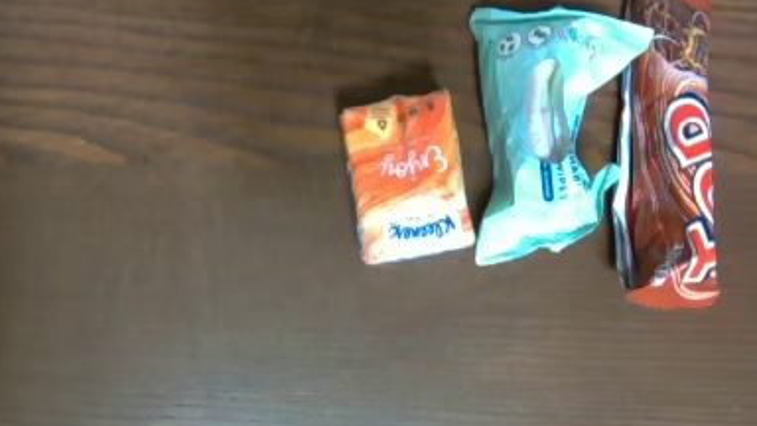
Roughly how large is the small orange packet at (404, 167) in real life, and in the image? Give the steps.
True size ≈ 7.5 cm
Edges: (393, 97), (419, 255)
Apparent size = √((419 − 393)² + (255 − 97)²) = 160 px
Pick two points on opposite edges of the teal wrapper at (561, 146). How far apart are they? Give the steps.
True size ≈ 10.8 cm
Edges: (561, 8), (561, 247)
Apparent size = 247 − 8 = 239 px
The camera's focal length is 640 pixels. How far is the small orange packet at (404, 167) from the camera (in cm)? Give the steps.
Depth = focal length × true size ÷ apparent size = 640 × 7.5 ÷ 160 = 30.0 cm
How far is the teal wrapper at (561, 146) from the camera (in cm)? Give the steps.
Depth = focal length × true size ÷ apparent size = 640 × 10.8 ÷ 239 = 28.9 cm
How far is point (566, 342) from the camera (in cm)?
33.1
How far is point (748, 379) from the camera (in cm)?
33.6
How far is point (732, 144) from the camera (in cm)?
33.2
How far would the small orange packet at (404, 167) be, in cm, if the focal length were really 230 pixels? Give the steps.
Depth = focal length × true size ÷ apparent size = 230 × 7.5 ÷ 160 = 10.8 cm
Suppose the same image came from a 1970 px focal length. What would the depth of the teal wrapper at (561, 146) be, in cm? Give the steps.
Depth = focal length × true size ÷ apparent size = 1970 × 10.8 ÷ 239 = 89.0 cm
